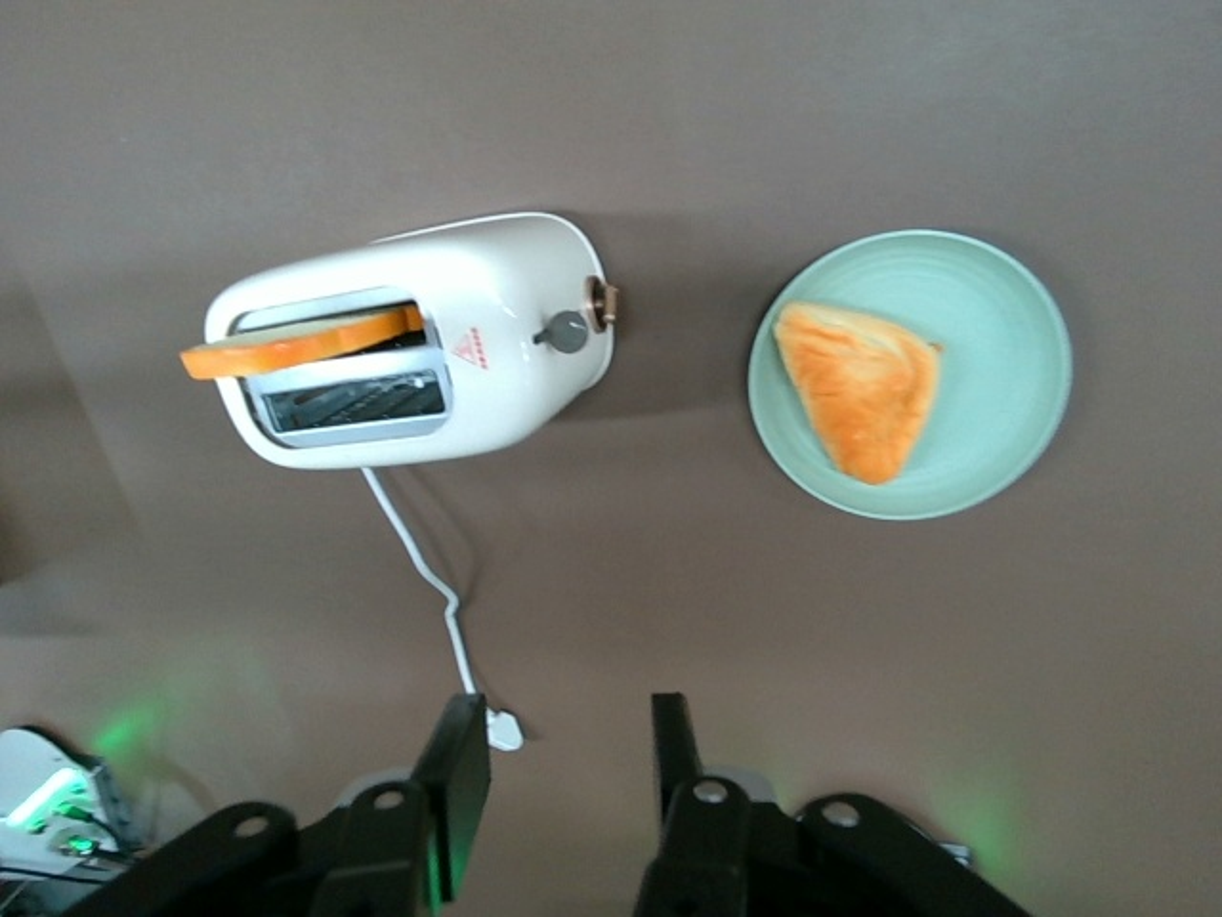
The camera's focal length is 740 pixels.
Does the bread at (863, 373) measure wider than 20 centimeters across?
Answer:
No.
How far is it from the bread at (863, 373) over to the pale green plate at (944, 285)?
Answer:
7.8 centimeters.
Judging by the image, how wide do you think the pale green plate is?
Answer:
20.2 centimeters.
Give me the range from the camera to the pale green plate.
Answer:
47.1 centimeters.
